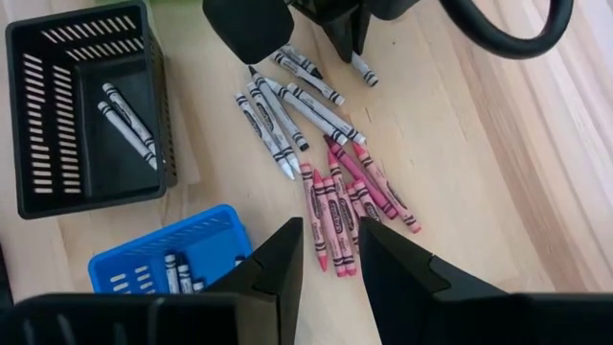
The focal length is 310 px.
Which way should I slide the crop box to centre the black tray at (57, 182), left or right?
left

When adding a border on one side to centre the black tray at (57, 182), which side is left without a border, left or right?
right

